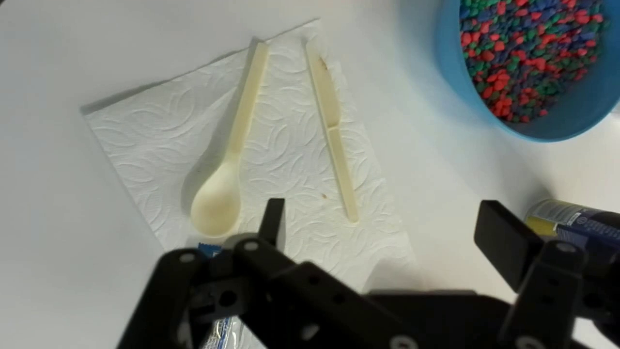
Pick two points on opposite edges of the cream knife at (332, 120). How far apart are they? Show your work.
Real span ≈ 14.9 cm
Edge pixels: (313, 40), (357, 220)
Span in the image = sqrt((357 - 313)^2 + (220 - 40)^2) = 185 px
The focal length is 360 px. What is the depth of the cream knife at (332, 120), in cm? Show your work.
Depth = focal length * real span / span in the image = 360 * 14.9 / 185 = 29.0 cm
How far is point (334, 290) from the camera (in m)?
0.087
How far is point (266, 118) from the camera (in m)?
0.271
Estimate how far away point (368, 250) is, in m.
0.311
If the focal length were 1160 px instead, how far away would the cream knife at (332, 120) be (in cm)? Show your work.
Depth = focal length * real span / span in the image = 1160 * 14.9 / 185 = 93.4 cm
